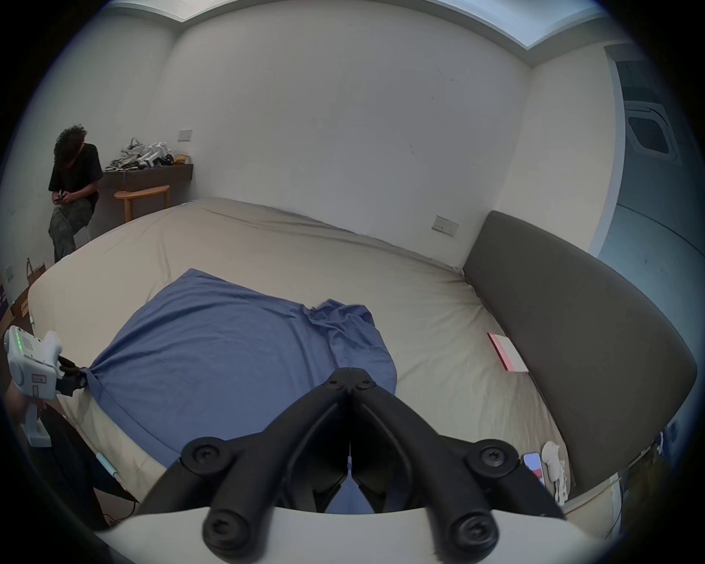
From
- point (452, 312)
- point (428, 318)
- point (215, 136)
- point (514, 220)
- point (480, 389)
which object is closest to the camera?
point (480, 389)

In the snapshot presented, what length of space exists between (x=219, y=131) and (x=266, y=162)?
529mm

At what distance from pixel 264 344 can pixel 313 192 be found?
3.673 ft

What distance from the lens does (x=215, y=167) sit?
1211 mm

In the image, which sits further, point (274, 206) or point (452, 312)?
point (274, 206)

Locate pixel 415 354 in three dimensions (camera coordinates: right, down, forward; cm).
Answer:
(17.8, 20.4, 55.0)

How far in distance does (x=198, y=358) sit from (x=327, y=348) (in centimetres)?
29.8

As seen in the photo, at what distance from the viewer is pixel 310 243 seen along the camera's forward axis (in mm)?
1015

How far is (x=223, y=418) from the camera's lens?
0.263m

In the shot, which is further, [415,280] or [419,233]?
[419,233]

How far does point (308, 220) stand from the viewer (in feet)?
4.278

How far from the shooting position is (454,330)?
0.710 meters

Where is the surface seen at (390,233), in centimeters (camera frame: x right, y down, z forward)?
(25.4, -33.0, 136.1)

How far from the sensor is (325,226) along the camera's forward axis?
50.61 inches

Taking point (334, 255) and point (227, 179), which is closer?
point (334, 255)

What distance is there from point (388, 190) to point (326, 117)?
2.056 ft

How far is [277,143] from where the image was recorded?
1.127m

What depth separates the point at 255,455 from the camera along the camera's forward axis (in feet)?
0.141

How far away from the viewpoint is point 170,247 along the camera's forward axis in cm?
61.4

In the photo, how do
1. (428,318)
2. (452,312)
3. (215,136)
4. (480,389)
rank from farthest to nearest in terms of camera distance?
(215,136), (452,312), (428,318), (480,389)

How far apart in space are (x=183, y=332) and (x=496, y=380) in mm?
894

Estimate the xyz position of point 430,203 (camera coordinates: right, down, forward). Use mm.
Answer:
(505, -514, 1232)

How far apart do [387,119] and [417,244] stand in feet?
2.801
